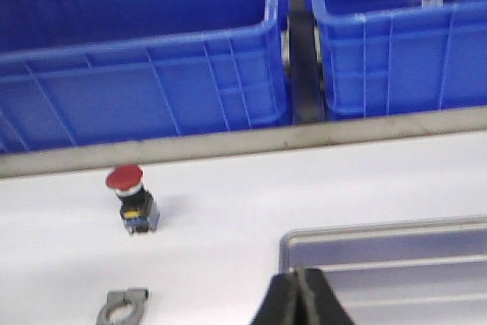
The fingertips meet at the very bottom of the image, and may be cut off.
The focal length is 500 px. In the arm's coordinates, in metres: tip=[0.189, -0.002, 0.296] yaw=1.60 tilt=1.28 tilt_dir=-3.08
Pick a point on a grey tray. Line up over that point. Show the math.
Grey tray: at (453, 284)
Going straight down, the gripper lands: below the image
Error right in the image ≈ 0.105 m
Error up in the image ≈ 0.227 m
Image right, in the arm's axes = (cos(yaw), sin(yaw)) = (cos(1.60), sin(1.60)) = (-0.029, 1.000)
Image up, in the arm's axes = (-sin(yaw), cos(yaw)) = (-1.000, -0.029)
Move = error right · image right + error up · image up = 0.105 · (-0.029, 1.000) + 0.227 · (-1.000, -0.029) = (-0.230, 0.098) m
Target = tip + move = (0.189, -0.002) + (-0.230, 0.098) = (-0.041, 0.096) m
Distance to move = √((-0.230)² + 0.098²) = 0.250 m
Lined up to begin with (within 0.02 m)? 0.250 ≥ 0.02, so no
